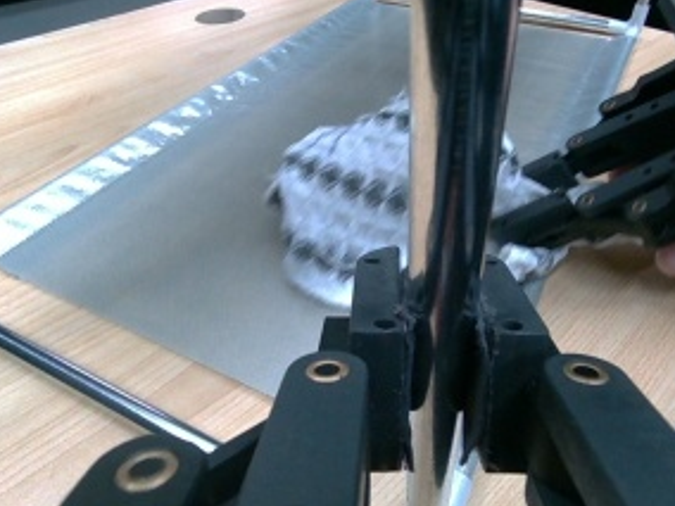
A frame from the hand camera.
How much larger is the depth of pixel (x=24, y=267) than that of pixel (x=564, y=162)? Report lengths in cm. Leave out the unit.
3.8
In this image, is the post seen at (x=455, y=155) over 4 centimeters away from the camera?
Yes.
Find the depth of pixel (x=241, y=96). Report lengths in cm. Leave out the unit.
39.6
